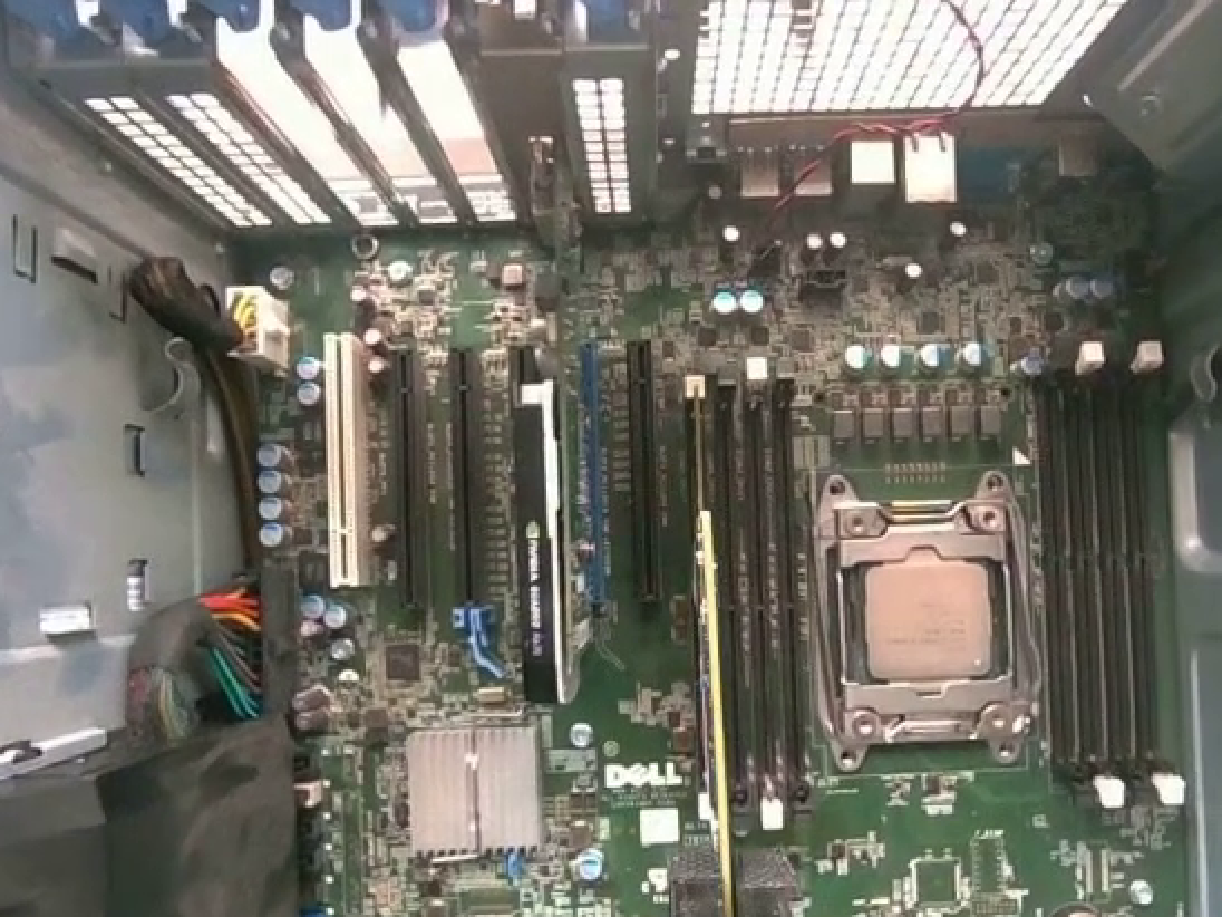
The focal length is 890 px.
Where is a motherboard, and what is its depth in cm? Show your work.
Pixel: (904, 418)
Endpoints: (300, 615), (1166, 570)
Size in pixels = √((1166 - 300)² + (615 - 570)²) = 867 px
Real size ≈ 30.4 cm
Distance = focal length · real size / size in pixels = 890 · 30.4 / 867 = 31.2 cm
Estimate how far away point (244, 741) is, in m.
0.26
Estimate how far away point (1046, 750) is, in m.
0.31
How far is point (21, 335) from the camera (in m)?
0.21
